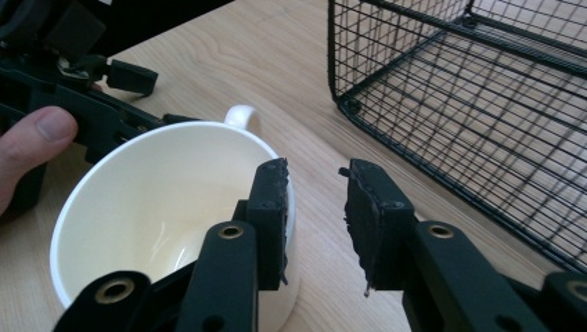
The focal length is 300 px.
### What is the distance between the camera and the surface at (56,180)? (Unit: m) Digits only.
0.239

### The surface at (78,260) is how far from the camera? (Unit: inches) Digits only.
4.1

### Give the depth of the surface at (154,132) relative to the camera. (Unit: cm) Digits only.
13.8

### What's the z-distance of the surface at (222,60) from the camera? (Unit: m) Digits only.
0.316

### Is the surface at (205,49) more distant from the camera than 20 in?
no

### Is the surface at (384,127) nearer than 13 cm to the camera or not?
no

